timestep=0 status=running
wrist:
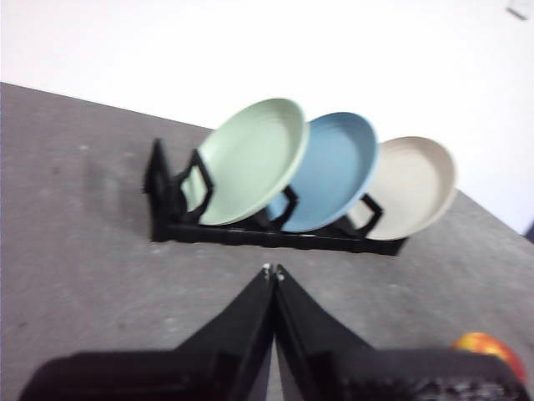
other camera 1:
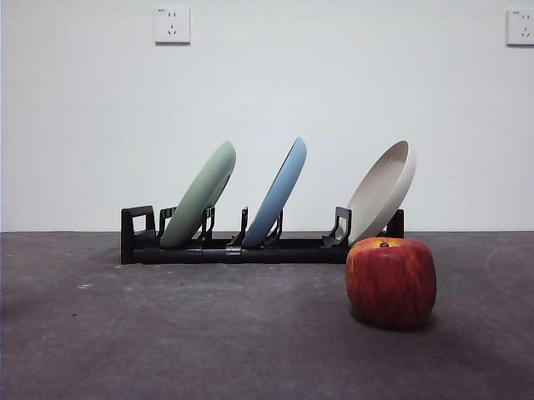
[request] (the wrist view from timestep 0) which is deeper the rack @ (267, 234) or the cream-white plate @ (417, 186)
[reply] cream-white plate
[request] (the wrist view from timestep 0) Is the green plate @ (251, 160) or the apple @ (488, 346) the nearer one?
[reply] apple
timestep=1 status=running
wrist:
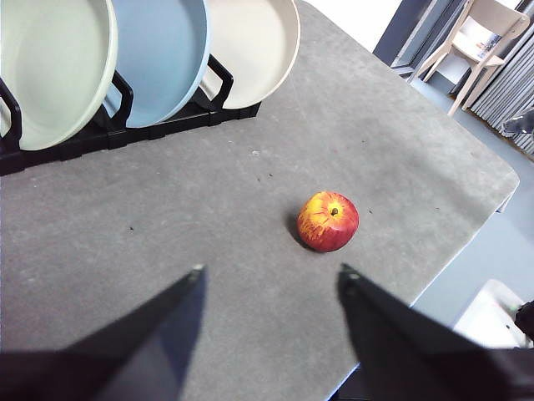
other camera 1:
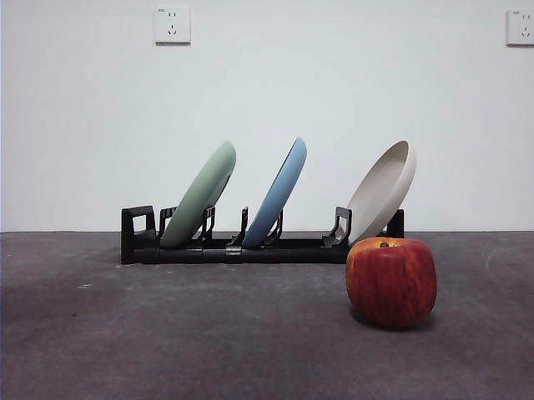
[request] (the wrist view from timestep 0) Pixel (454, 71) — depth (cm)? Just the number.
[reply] 95.9
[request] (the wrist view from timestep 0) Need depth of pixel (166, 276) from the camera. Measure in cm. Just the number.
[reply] 39.7
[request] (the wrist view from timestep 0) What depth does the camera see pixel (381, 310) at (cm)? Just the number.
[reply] 48.5
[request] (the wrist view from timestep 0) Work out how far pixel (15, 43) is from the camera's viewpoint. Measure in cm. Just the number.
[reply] 61.6
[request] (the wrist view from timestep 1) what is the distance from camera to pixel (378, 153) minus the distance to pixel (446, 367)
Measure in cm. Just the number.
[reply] 63.5
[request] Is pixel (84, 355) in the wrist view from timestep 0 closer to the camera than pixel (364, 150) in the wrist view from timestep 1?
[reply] yes
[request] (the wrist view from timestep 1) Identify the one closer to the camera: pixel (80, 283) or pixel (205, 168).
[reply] pixel (80, 283)
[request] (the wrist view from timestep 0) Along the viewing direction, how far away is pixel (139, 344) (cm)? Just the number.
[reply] 31.9
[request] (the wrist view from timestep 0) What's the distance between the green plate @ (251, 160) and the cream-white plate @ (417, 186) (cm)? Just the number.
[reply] 28.4
